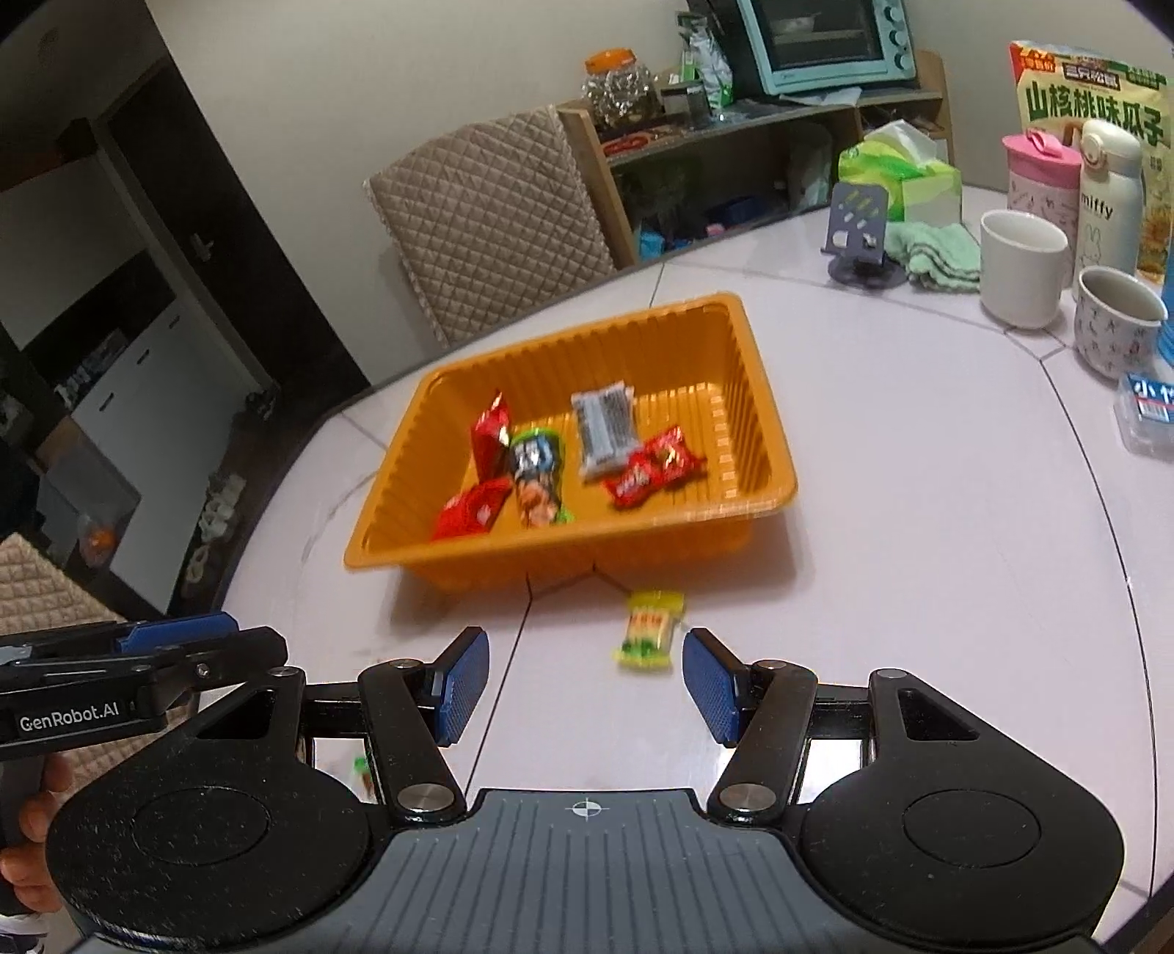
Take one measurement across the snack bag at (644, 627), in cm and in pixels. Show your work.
Real size ~ 2.5 cm
Opposite edges: (628, 623), (672, 634)
Apparent size = sqrt((672 - 628)**2 + (634 - 623)**2) = 45 px
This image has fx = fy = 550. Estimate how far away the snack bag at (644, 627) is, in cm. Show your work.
Depth = focal length * real size / apparent size = 550 * 2.5 / 45 = 30.6 cm
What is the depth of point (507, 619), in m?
0.35
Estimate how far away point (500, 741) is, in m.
0.29
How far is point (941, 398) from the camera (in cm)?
34.1
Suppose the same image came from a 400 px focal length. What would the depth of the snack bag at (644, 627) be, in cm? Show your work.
Depth = focal length * real size / apparent size = 400 * 2.5 / 45 = 22.2 cm
